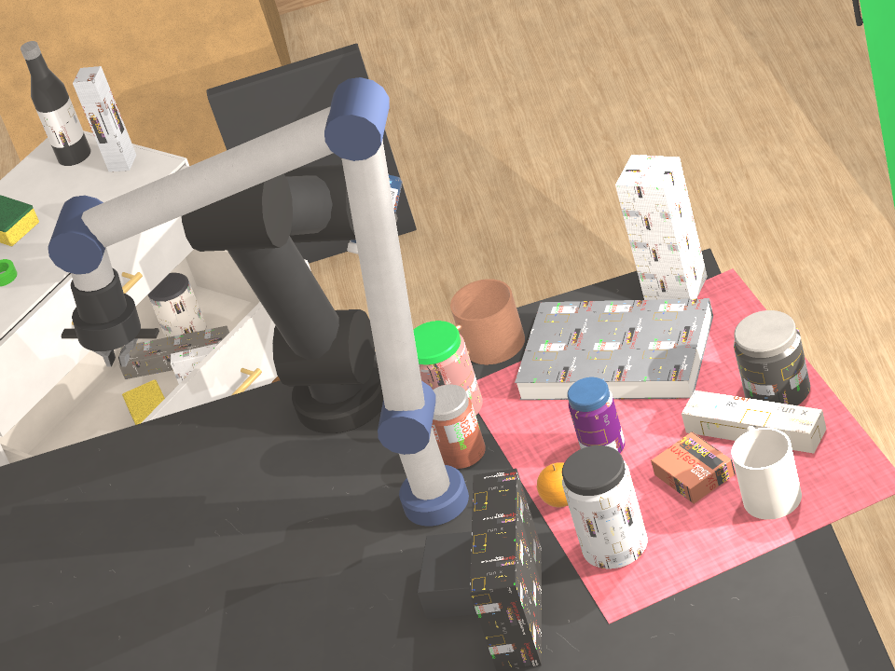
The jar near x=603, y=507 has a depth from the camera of 3.3 metres.
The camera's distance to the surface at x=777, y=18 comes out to 5.6 metres.
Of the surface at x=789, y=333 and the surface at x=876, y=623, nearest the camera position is the surface at x=789, y=333.
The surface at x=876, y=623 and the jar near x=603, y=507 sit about 1.1 metres from each other.
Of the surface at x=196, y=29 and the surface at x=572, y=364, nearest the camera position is the surface at x=572, y=364.
